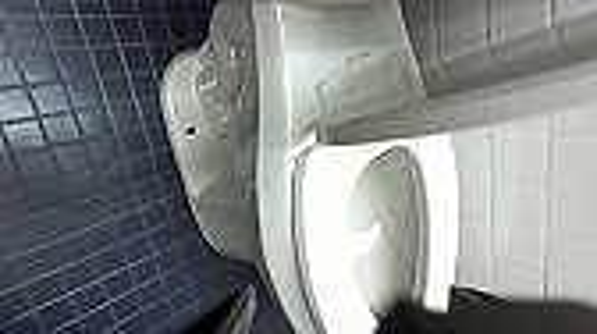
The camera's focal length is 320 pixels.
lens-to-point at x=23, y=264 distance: 53 cm.
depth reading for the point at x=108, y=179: 61 cm.
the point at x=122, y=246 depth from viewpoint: 63 cm.
